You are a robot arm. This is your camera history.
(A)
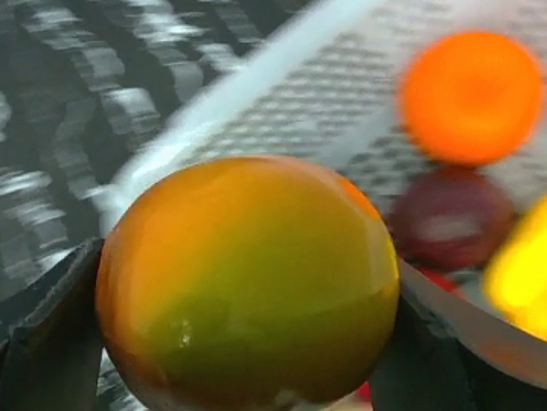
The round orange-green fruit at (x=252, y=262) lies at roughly ten centimetres from the camera.
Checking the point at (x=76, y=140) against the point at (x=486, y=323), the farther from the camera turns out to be the point at (x=76, y=140).
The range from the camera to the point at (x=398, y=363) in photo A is eleven centimetres.
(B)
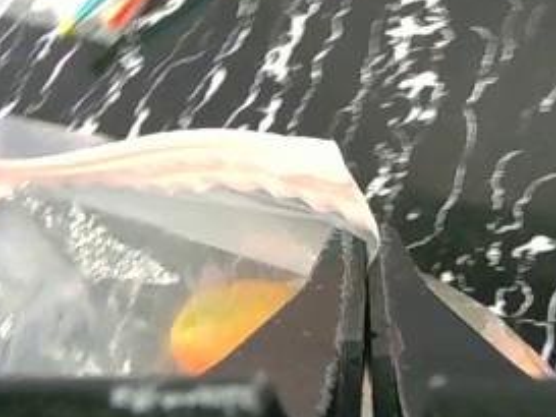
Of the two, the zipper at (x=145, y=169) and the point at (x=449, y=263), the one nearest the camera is the zipper at (x=145, y=169).
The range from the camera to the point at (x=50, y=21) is eighty-one centimetres.
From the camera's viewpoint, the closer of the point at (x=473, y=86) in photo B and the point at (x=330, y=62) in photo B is the point at (x=473, y=86) in photo B.
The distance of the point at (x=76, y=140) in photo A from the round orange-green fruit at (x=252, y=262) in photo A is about thirty-seven centimetres.
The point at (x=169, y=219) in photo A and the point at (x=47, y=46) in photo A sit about forty-one centimetres from each other.
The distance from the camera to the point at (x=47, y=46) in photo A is forty-six centimetres.
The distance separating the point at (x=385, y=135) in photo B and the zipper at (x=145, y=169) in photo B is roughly thirty-five centimetres.
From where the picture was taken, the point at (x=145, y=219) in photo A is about eleven centimetres away.
